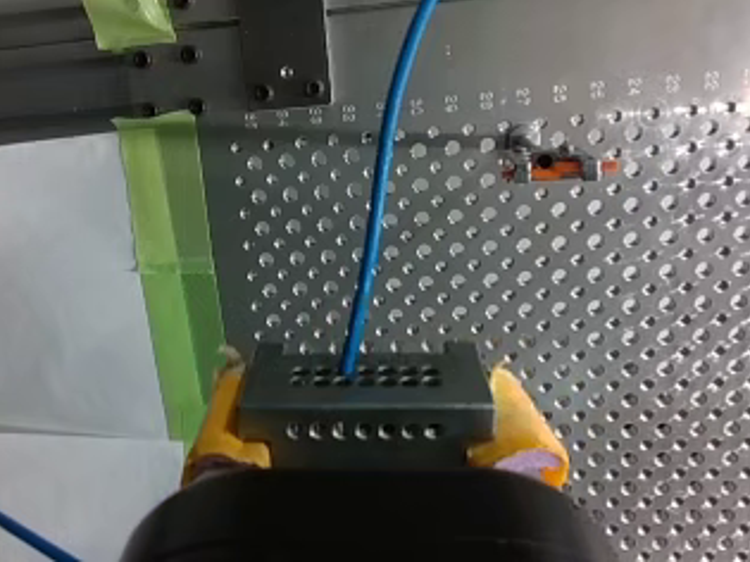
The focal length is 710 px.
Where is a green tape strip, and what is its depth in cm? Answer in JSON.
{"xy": [158, 139], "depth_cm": 44.1}
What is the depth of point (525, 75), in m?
0.403
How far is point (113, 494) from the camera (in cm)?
51.9
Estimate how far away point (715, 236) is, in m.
0.413
